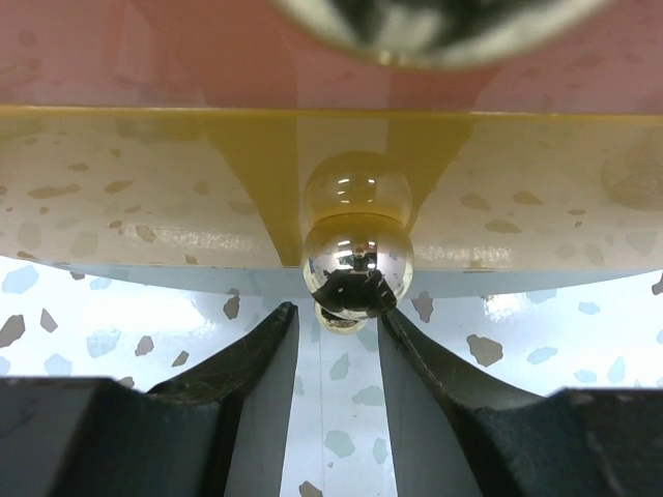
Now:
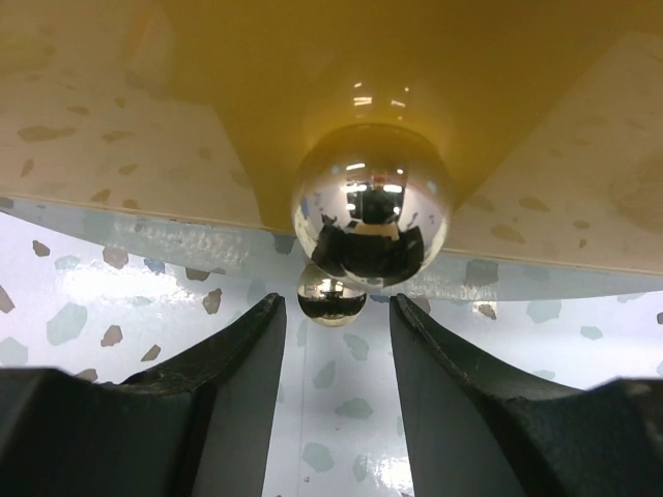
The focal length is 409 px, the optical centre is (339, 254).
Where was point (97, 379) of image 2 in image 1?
[134, 386]
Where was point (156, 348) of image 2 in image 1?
[185, 353]
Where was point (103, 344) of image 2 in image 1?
[137, 353]
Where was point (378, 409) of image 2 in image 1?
hidden
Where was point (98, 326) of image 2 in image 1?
[132, 338]
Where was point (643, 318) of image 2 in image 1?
[639, 290]
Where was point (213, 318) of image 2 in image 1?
[234, 322]
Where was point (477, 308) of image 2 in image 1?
[478, 297]
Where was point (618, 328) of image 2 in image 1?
[615, 302]
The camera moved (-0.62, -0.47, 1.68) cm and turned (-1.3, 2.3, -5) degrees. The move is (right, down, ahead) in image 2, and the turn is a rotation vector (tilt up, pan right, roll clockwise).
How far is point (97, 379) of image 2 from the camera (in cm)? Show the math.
Match in image 1: (134, 386)
Lens distortion: small
With the camera's turn undone = (134, 386) rotated by (1.3, -2.3, 5) degrees = (104, 359)
Shift in y = 359 − 379 = -20 px
Pixels from centre = 359 − 254 = 105 px
Depth = (focal length × move down − pixels from centre × move ahead) / shift = (409 × (-0.47) − 105 × 1.68) / (-20) = (-192.23 − 176.4) / (-20) = -368.63 / (-20) = 18.4 cm
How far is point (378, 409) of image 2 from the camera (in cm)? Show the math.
Match in image 1: hidden, so can't triangulate
Depth by eye ≈ 19.2 cm
